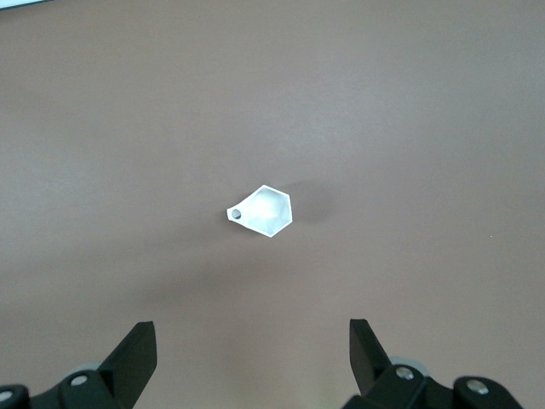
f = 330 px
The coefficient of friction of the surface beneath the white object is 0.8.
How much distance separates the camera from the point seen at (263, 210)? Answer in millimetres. 627
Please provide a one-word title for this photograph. Gripper
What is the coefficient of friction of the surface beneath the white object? 0.8
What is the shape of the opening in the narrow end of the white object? The opening is round.
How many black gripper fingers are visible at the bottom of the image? Two fingers
